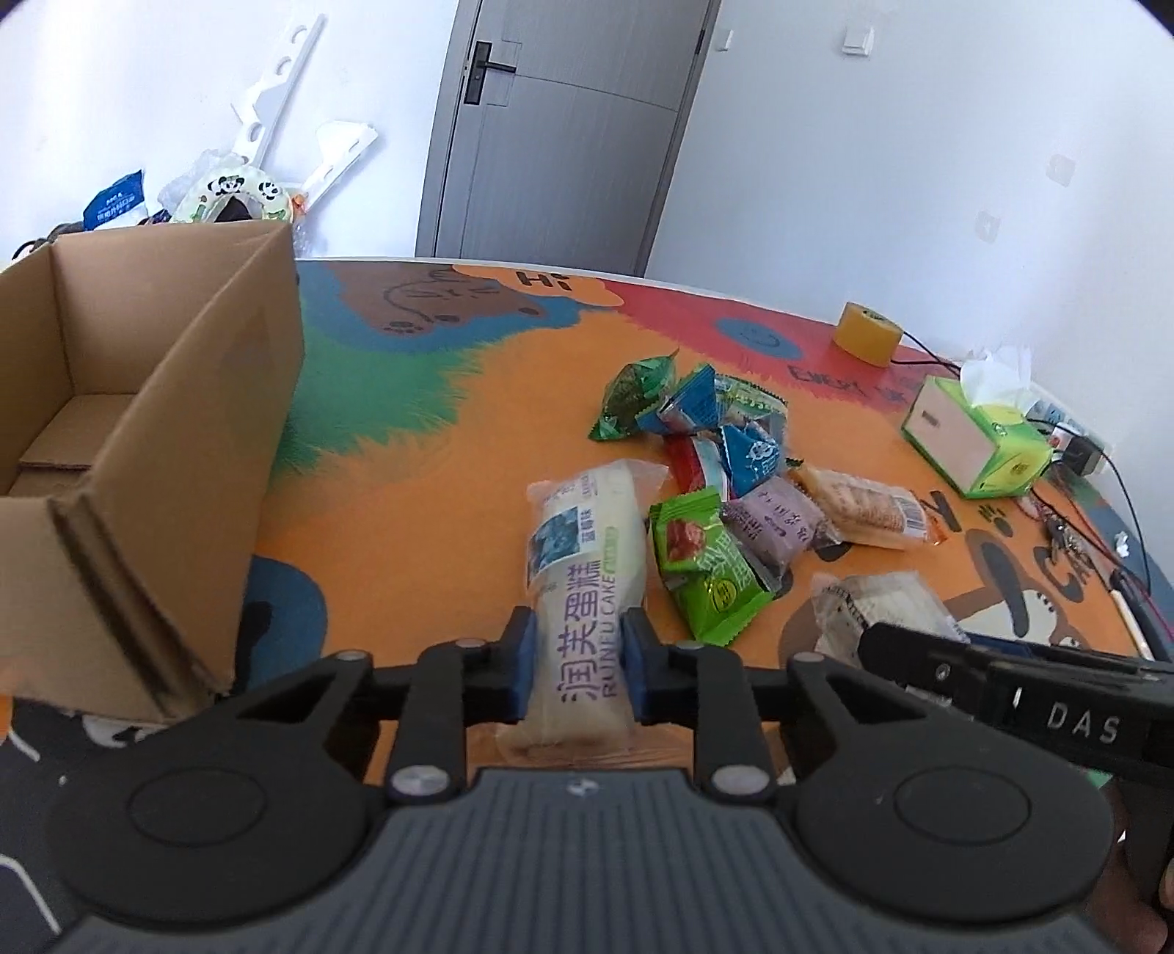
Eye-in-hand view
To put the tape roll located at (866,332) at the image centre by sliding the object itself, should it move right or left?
left

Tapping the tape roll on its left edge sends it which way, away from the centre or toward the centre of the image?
away from the centre

